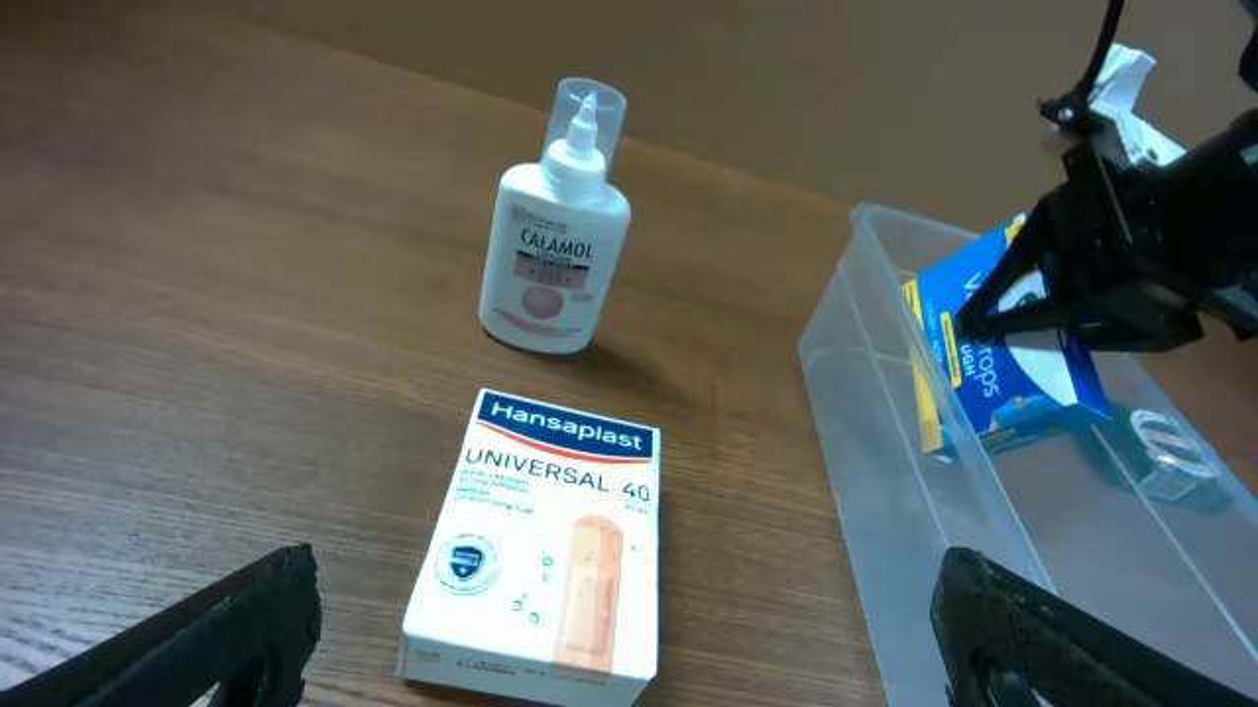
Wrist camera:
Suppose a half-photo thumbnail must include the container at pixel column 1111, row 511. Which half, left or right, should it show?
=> Right
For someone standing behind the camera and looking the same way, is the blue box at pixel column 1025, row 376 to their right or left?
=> Right
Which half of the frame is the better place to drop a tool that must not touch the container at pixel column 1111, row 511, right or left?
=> Left
